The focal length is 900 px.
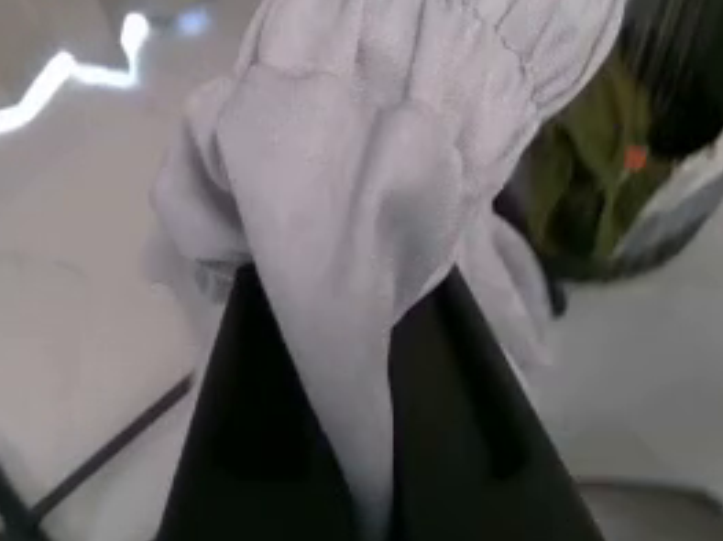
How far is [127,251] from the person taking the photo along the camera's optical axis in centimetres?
133.3

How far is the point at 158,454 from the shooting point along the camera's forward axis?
1.18m

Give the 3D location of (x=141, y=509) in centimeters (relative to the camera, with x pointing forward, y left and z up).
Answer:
(114.4, 28.6, -30.9)

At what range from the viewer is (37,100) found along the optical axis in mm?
1465

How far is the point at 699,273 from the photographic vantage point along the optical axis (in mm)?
1272

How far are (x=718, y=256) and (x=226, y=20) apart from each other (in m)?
0.88

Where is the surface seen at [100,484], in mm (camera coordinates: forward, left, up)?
(1161, 347, -284)

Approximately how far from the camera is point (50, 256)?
4.379 ft

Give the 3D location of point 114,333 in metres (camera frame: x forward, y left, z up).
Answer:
(1.271, 0.361, -0.092)

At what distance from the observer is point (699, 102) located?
124.3cm

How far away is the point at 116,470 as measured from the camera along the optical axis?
1171mm

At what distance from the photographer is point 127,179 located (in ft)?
4.58

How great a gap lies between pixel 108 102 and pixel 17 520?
0.71m

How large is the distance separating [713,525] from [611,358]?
0.790ft

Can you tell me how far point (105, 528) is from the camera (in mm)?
1134
